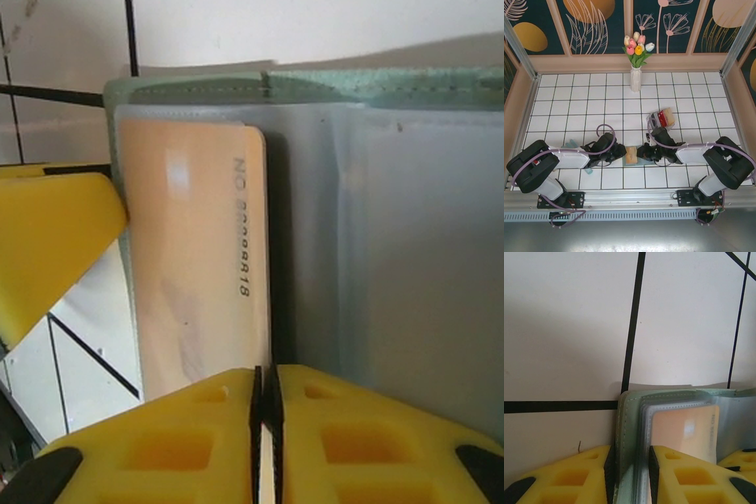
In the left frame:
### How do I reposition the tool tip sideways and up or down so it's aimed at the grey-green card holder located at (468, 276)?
right by 2.4 centimeters; up by 3.6 centimeters

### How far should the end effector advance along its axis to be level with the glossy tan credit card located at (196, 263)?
about 2.8 centimeters

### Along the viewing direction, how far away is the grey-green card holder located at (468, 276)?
about 6.3 centimeters

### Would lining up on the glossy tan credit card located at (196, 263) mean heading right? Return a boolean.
false

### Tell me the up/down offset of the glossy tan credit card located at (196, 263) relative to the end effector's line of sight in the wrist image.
up by 0.9 centimeters

